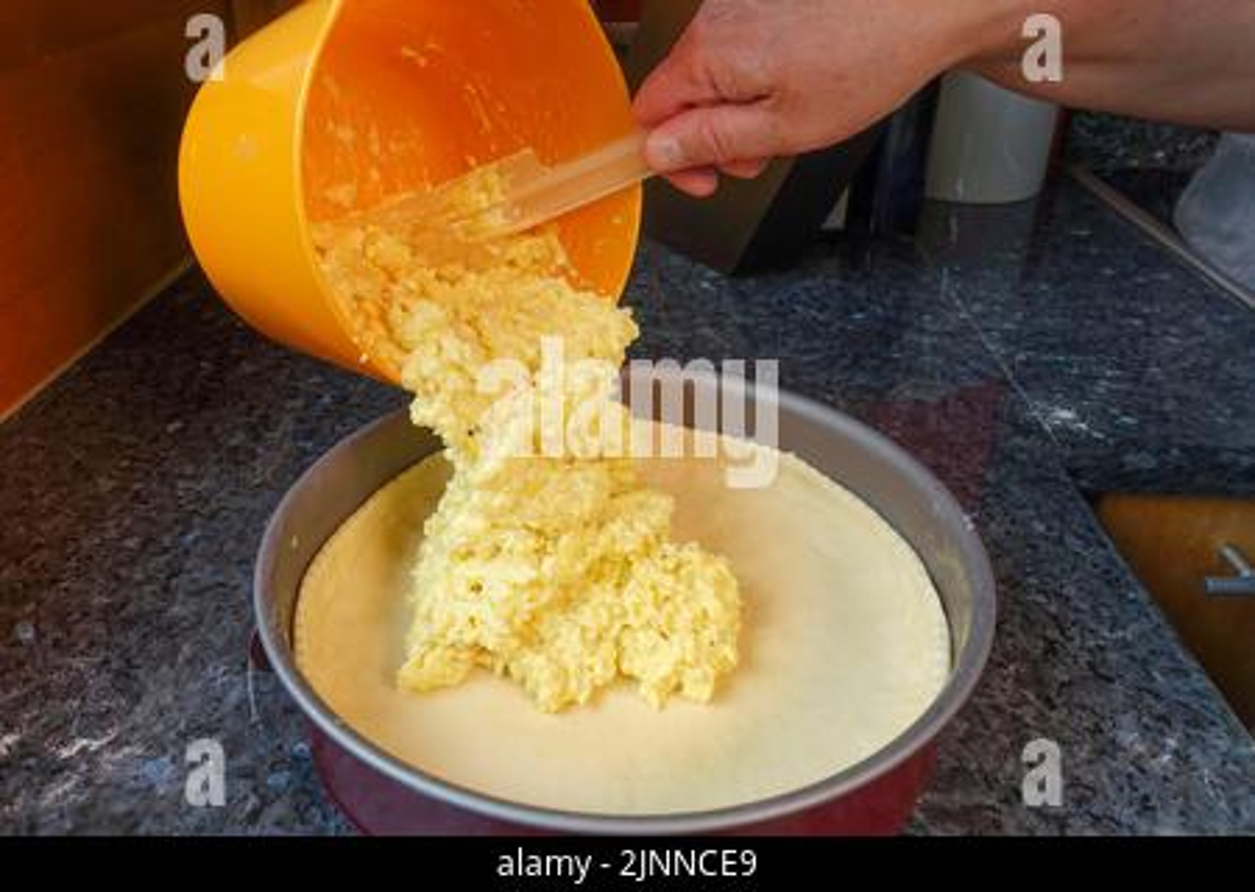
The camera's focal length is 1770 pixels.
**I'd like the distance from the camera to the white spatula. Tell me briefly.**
Looks like 69.2 cm.

